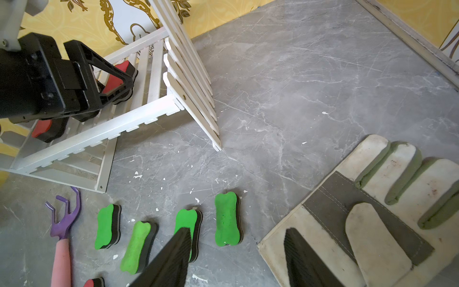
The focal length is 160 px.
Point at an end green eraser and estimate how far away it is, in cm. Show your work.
Position in the image: (134, 260)
Endpoints: (128, 243), (149, 251)
Span in pixels = sqrt((149 - 128)**2 + (251 - 243)**2) = 22 px
True span ~ 3.7 cm
Depth = focal length * true span / span in pixels = 160 * 3.7 / 22 = 26.9 cm
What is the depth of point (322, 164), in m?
0.26
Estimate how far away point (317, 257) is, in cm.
6.8
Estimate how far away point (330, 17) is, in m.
0.40
